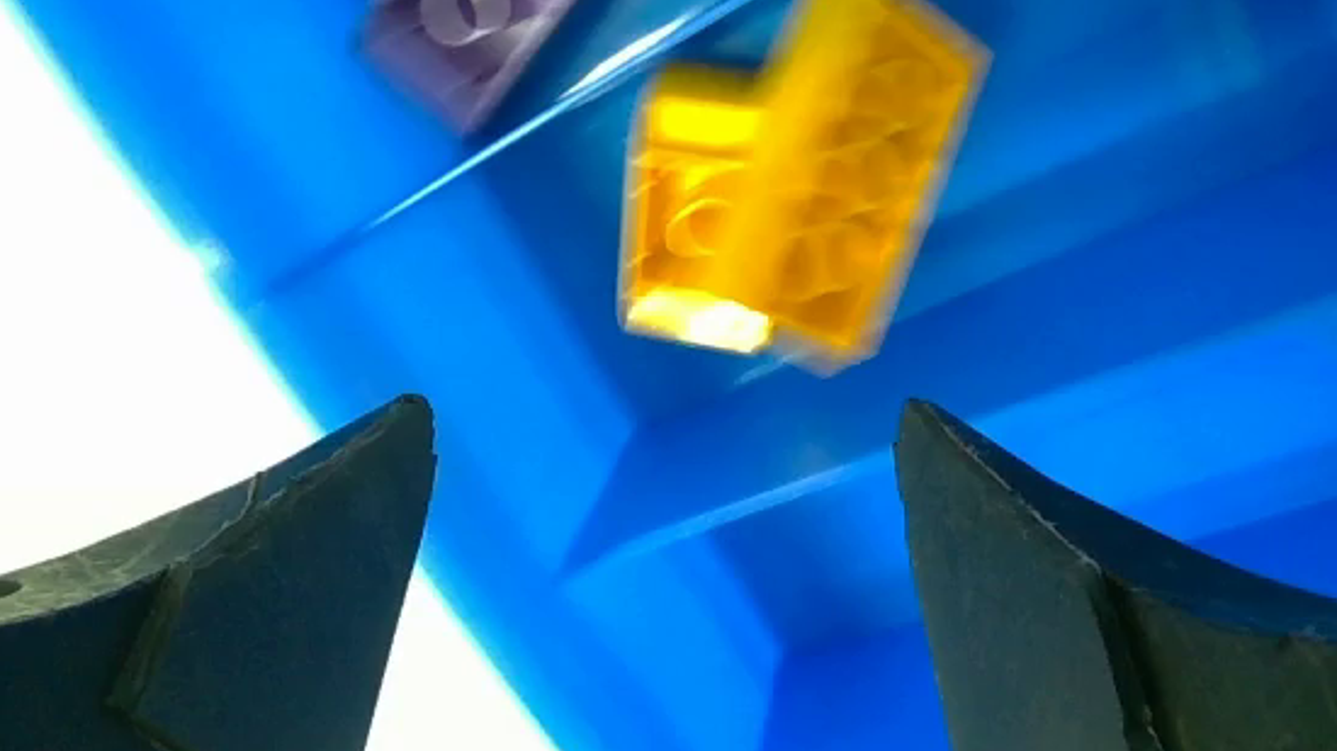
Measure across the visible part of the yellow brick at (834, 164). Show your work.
Real size ≈ 3.6 cm
Edge pixels: (756, 134), (932, 203)
Size in the image = sqrt((932 - 756)^2 + (203 - 134)^2) = 189 px
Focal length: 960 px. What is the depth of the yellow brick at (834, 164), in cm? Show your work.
Distance from the camera = focal length * real size / size in the image = 960 * 3.6 / 189 = 18.3 cm
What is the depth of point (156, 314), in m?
0.281
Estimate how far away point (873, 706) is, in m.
0.237
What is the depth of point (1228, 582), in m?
0.079
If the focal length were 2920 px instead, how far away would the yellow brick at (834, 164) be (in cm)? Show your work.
Distance from the camera = focal length * real size / size in the image = 2920 * 3.6 / 189 = 55.6 cm
